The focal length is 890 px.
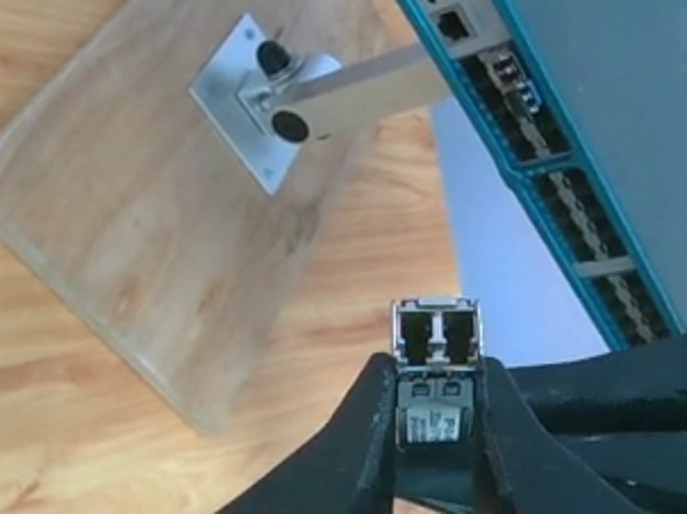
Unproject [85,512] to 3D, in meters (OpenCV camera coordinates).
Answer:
(-0.141, 0.142, 0.509)

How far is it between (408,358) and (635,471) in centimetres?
5.5

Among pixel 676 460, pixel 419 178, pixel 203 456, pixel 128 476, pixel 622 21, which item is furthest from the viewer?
pixel 419 178

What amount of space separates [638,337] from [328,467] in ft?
1.26

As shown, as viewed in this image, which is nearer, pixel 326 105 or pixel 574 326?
pixel 326 105

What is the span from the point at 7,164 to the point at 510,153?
0.28 metres

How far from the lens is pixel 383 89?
56.0 centimetres

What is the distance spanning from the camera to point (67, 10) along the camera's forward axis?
558 millimetres

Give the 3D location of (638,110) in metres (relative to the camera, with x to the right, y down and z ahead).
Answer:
(0.147, -0.073, 0.429)

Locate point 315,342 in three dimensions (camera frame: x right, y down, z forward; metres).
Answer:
(-0.021, 0.066, 0.696)

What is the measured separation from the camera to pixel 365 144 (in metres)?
0.79

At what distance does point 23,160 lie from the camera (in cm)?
50.3

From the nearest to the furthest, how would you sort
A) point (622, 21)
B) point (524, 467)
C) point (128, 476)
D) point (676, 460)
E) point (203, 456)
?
point (524, 467)
point (676, 460)
point (622, 21)
point (128, 476)
point (203, 456)

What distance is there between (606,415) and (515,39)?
8.13 inches

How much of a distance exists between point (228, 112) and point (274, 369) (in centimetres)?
18.6

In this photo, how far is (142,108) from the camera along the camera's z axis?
0.58 meters

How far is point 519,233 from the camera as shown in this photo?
3.003ft

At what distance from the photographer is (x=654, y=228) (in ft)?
1.38

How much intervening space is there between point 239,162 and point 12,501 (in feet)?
0.89

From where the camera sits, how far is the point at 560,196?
0.39 m

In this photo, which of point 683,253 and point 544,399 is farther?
point 683,253

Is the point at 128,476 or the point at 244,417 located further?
the point at 244,417

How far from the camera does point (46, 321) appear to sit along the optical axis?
0.51 metres
